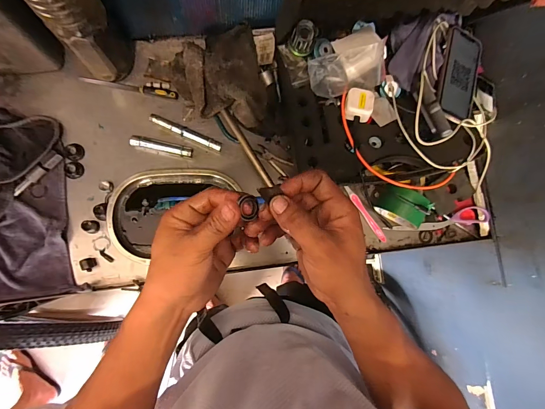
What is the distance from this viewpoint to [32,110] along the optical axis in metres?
0.561

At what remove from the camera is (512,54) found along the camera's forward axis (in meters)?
0.528

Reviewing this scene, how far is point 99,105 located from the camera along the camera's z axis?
1.852 ft

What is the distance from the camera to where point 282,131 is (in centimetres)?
58.9

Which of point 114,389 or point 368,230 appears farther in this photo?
point 368,230

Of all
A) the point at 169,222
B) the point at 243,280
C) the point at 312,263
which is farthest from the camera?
the point at 243,280

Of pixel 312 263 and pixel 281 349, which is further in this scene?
pixel 281 349

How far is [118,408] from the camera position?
0.302 m

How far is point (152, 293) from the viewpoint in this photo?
284 mm

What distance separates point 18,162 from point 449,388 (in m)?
0.695

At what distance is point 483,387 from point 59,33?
3.284ft

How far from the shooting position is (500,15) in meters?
0.549

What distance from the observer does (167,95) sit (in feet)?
1.892

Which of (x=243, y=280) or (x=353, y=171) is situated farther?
(x=243, y=280)

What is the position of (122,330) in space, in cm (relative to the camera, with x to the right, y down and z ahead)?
(-13.9, 11.9, 29.4)

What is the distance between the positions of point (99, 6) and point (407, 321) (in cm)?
105.3

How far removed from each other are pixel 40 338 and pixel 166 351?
629 mm

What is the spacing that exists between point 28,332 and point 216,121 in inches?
26.12

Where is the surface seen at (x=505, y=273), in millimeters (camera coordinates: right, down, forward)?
(448, 133, 570)

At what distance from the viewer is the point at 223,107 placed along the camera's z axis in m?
0.564

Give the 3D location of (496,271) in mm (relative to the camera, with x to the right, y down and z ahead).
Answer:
(445, 134, 588)

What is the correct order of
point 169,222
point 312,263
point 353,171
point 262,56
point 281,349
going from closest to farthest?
point 312,263, point 169,222, point 281,349, point 353,171, point 262,56

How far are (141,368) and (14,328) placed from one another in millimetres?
645
